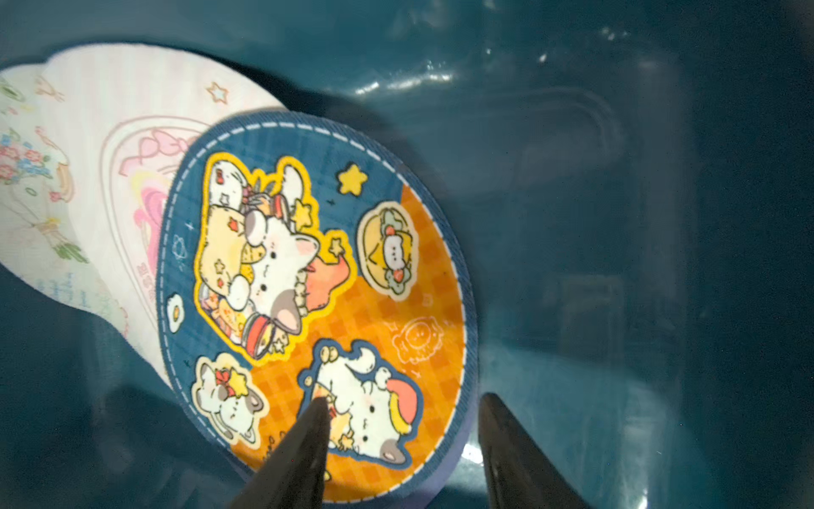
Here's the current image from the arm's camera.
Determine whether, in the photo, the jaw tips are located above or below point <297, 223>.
In the photo, the jaw tips are below point <297, 223>.
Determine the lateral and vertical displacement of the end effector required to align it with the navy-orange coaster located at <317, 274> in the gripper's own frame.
Move 0.038 m to the left and 0.023 m up.
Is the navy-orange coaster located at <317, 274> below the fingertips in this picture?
No.
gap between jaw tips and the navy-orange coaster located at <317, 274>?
I'd put it at 0.064 m.
